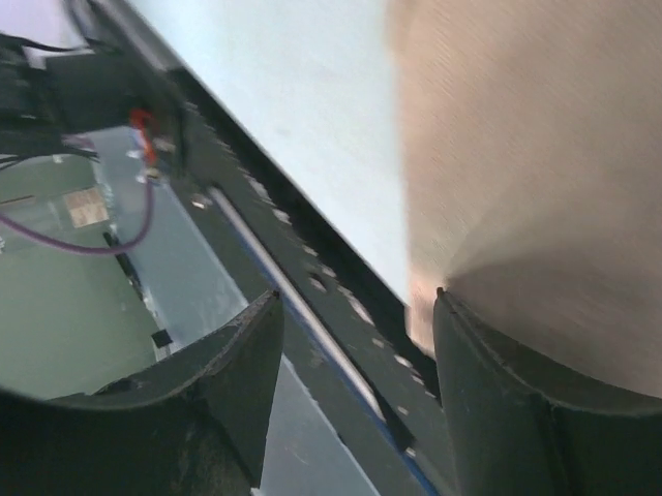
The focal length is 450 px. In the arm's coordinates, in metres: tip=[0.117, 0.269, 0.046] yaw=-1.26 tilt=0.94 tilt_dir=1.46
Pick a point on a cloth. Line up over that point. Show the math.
Cloth: pixel (576, 103)
Going straight down, the gripper lands at: (439, 258)
Error right in the picture ≈ 0.037 m
Error up in the picture ≈ 0.065 m
Picture right, in the arm's axes = (cos(yaw), sin(yaw)) = (cos(-1.26), sin(-1.26)) = (0.306, -0.952)
Picture up, in the arm's axes = (-sin(yaw), cos(yaw)) = (0.952, 0.306)
Move = error right × picture right + error up × picture up = 0.037 × (0.306, -0.952) + 0.065 × (0.952, 0.306) = (0.073, -0.015) m
Goal = tip + move = (0.117, 0.269) + (0.073, -0.015) = (0.190, 0.254) m
Distance to move = √(0.073² + (-0.015)²) = 0.075 m
Lined up to begin with (within 0.02 m)? 0.075 ≥ 0.02, so no
